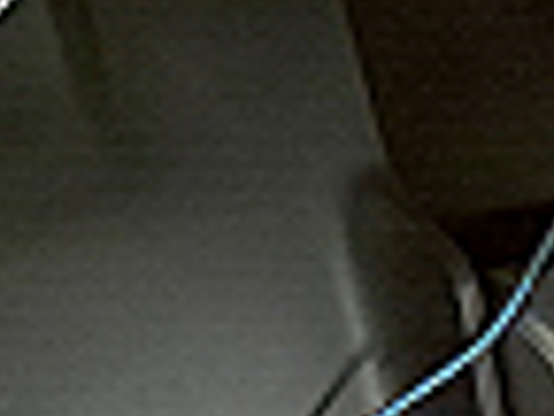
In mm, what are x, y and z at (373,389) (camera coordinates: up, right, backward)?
(-83, 44, -322)

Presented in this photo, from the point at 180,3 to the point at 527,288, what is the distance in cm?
20.0

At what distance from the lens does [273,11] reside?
331 millimetres

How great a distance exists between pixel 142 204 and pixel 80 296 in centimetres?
4.7

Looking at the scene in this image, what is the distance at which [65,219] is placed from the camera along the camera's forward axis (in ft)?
0.99

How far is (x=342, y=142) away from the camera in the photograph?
332mm

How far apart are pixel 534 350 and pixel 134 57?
21.2cm

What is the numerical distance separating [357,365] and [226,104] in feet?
0.44

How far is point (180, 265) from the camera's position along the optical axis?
312mm

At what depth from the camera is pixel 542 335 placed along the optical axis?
28.5cm

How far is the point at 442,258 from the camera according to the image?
31.2cm

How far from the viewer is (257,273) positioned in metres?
0.32

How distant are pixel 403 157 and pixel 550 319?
4.77 inches

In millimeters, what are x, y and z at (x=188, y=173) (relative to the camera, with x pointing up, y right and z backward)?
(16, -40, -315)

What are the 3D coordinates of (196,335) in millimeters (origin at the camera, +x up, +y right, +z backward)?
(-56, -35, -311)

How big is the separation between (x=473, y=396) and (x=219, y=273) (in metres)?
0.12

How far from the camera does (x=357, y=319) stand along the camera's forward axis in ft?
1.06

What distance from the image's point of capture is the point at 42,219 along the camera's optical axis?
0.983ft
